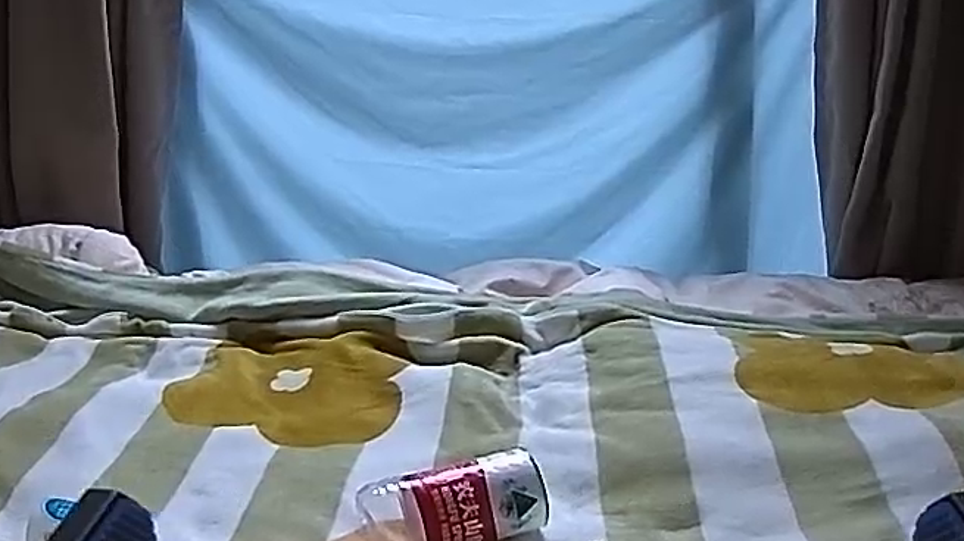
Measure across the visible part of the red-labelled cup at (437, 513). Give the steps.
Physical span ≈ 11.8 cm
Edges: (371, 530), (545, 486)
Span in the image = √((545 − 371)² + (530 − 486)²) = 179 px
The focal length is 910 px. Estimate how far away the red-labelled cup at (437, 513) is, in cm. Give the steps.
Distance from the camera = focal length × physical span / span in the image = 910 × 11.8 / 179 = 60.0 cm
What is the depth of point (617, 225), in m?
1.369
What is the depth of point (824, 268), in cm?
131.2
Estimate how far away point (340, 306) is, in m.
0.925
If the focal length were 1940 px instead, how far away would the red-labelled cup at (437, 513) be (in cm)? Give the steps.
Distance from the camera = focal length × physical span / span in the image = 1940 × 11.8 / 179 = 127.9 cm
